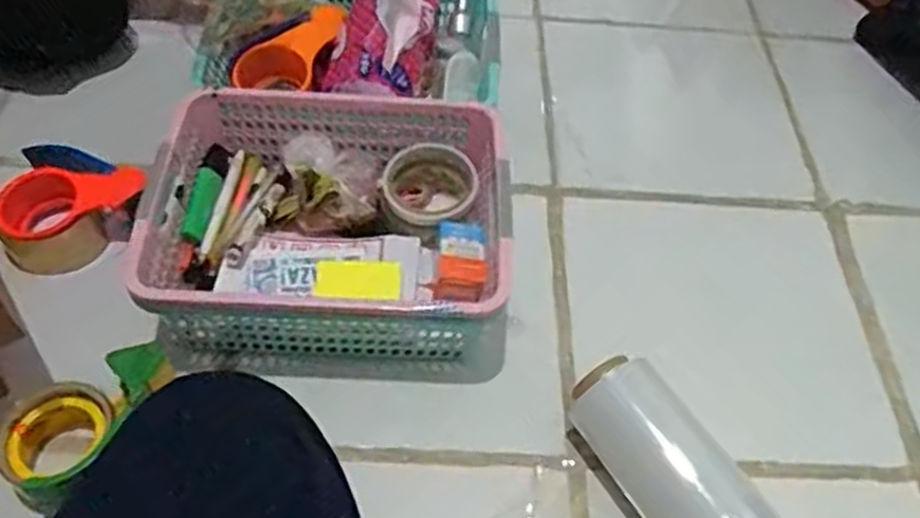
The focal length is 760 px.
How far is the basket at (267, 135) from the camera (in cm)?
70.9
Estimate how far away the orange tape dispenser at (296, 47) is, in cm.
81.1
